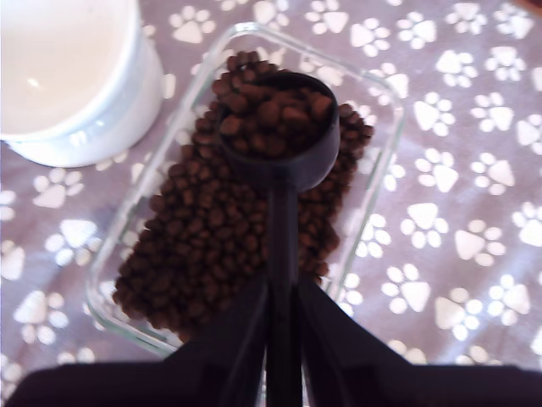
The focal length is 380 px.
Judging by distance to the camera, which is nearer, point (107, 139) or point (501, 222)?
point (107, 139)

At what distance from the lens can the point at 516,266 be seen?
266mm

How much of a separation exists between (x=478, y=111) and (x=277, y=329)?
0.861 feet

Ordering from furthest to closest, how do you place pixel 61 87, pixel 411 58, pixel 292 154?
pixel 411 58 → pixel 61 87 → pixel 292 154

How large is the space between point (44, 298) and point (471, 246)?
0.28 m

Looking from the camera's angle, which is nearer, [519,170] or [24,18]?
[24,18]

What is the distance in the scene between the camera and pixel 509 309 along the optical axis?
25.9 cm

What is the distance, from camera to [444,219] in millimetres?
270

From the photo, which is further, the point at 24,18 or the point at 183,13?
the point at 183,13

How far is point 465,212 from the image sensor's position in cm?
27.3

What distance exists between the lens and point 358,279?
0.26 metres

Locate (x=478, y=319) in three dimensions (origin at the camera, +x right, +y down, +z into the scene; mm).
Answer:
(134, 75, 256)

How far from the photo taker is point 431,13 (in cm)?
30.9

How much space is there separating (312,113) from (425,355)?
188mm

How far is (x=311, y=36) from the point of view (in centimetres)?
29.6

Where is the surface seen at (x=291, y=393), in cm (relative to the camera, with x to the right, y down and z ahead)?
(0.4, 4.8, 9.7)

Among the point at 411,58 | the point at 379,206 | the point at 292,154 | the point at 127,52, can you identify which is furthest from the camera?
the point at 411,58

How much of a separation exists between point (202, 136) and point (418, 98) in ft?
0.56

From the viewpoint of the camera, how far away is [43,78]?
23.1 cm

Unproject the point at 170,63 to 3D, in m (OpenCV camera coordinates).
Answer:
(-0.077, -0.104, 0.281)

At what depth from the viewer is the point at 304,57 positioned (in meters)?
0.29

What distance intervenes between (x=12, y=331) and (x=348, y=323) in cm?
22.8

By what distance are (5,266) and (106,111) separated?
11.6 cm
